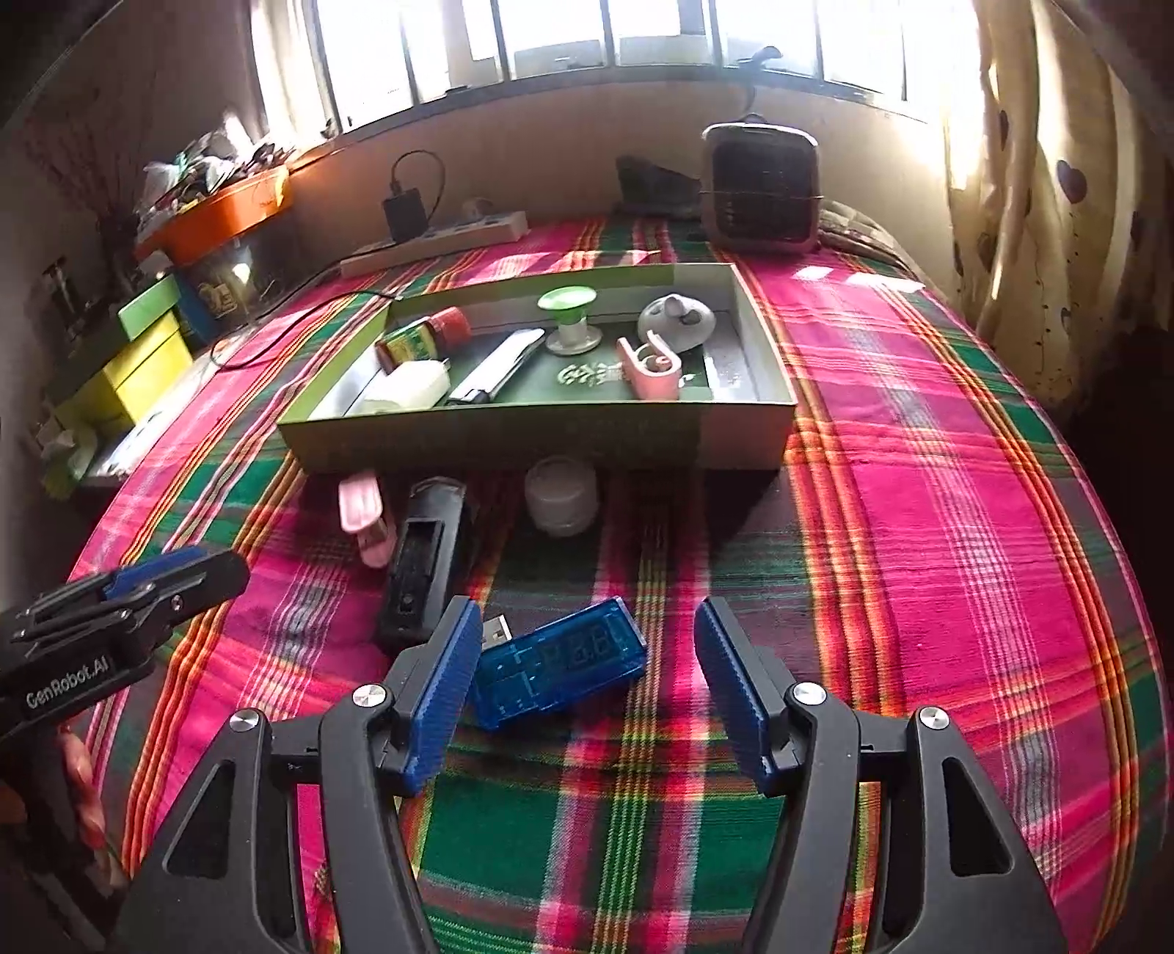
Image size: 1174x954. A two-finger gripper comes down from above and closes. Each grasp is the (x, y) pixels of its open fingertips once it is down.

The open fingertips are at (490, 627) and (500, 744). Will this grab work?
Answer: No

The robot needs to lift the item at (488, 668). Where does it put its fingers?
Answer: [[532, 614], [586, 743]]

